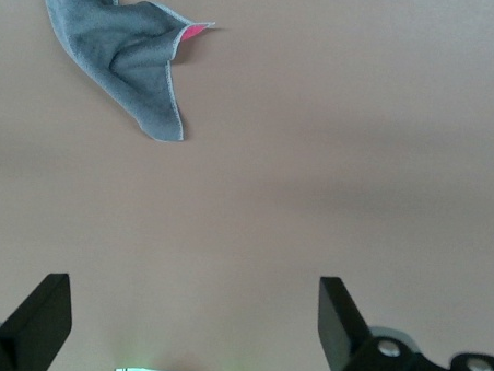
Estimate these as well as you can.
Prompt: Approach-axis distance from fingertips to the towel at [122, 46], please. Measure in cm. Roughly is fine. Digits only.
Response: 38

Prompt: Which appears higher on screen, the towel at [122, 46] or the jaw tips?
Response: the towel at [122, 46]

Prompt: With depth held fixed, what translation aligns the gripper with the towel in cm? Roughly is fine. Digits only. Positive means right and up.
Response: (-12, 12)

